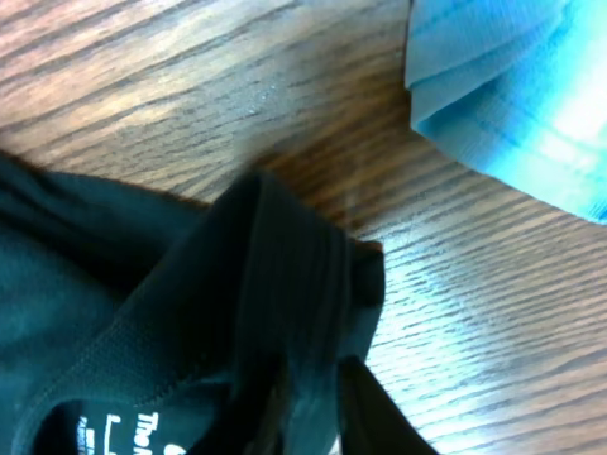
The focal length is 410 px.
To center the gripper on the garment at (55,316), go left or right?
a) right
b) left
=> b
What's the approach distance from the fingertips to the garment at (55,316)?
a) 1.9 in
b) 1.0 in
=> b
